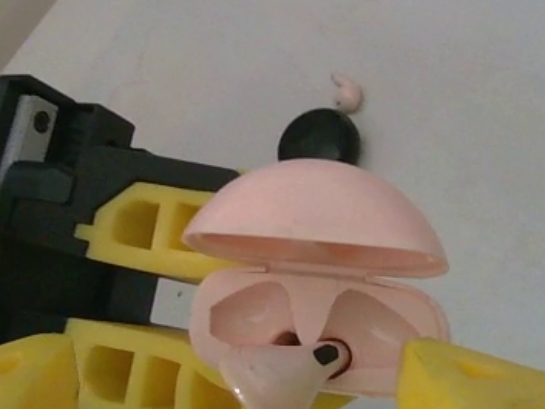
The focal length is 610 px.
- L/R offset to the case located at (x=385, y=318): Right 0.027 metres
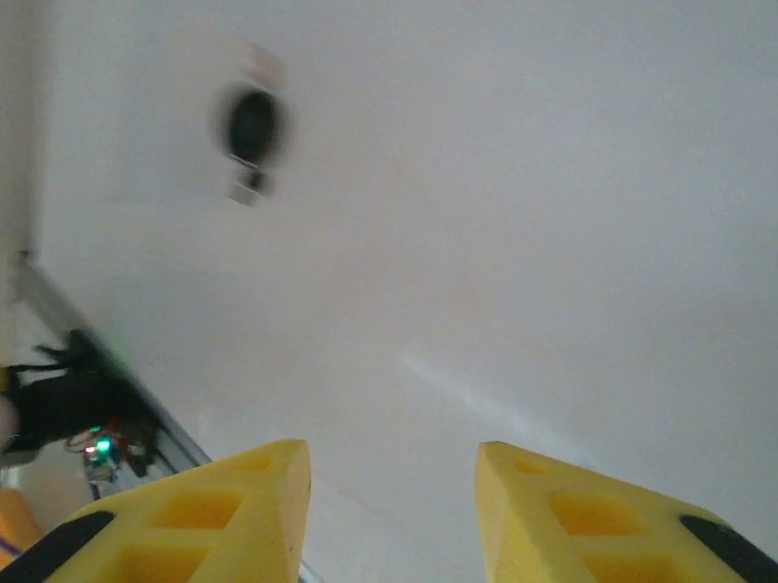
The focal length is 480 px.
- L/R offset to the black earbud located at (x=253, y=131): Left 0.086 metres
